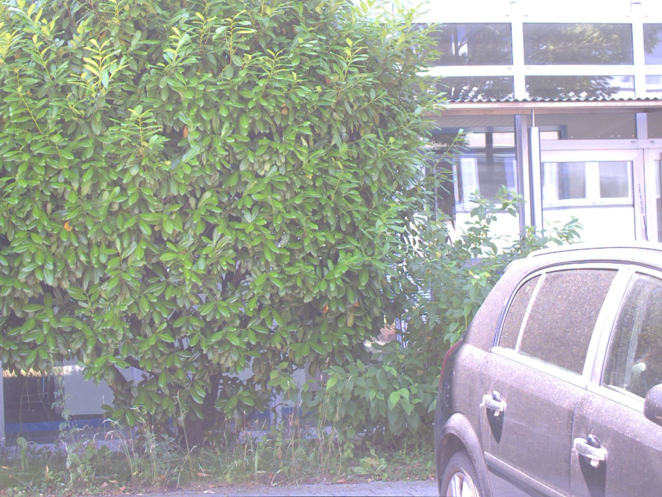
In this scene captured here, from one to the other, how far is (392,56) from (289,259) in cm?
168

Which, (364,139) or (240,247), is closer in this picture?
(240,247)

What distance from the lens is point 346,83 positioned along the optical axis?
8.53 metres

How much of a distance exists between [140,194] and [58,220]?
54 cm

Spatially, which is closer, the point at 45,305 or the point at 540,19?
the point at 45,305

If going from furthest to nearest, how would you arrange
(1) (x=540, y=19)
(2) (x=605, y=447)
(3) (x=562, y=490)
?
(1) (x=540, y=19) > (3) (x=562, y=490) > (2) (x=605, y=447)

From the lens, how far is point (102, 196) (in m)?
8.06

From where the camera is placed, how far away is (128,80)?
26.3 feet

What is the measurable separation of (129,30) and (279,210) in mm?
1344

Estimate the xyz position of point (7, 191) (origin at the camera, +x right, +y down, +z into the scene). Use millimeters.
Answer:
(-1869, -329, 8184)

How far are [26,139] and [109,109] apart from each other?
50 centimetres

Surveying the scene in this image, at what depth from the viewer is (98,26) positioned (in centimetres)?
838

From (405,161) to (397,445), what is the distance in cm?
193

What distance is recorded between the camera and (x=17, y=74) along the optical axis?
316 inches

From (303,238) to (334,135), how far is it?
2.15 feet

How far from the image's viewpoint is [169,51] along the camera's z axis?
27.1 ft

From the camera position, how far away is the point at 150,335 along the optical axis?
858 centimetres

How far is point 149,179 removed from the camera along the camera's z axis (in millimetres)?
7918

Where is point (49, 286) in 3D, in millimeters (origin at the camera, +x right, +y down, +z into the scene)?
(-1620, 217, 8150)

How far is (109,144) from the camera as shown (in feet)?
26.3

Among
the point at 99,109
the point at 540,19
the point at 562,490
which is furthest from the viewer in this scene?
the point at 540,19

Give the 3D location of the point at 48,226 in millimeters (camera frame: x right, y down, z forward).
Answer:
(-1601, -125, 8039)

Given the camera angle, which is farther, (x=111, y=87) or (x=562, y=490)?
(x=111, y=87)
